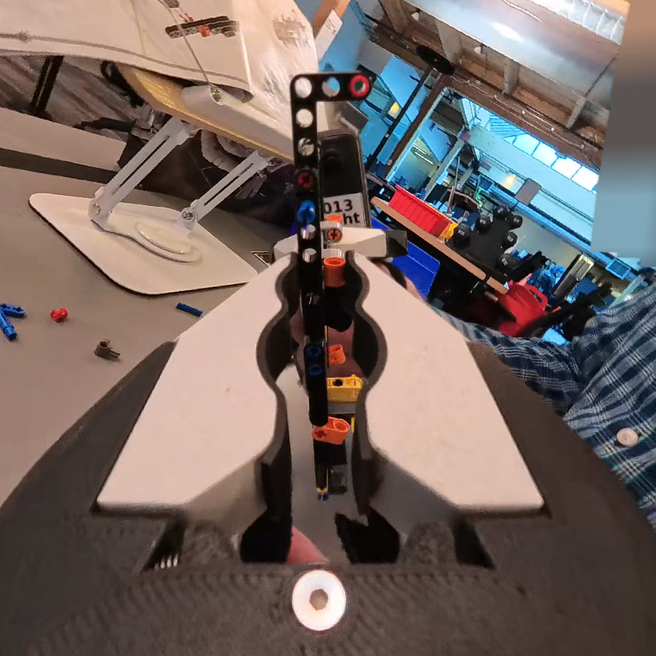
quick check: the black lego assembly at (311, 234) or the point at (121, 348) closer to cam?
the black lego assembly at (311, 234)
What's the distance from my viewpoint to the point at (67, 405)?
24.7cm
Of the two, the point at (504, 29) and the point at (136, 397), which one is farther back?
the point at (504, 29)
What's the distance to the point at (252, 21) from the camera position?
41.1cm
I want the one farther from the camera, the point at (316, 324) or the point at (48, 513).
the point at (316, 324)
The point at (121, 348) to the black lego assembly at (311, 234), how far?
23.2cm
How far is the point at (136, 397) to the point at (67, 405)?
20.3cm
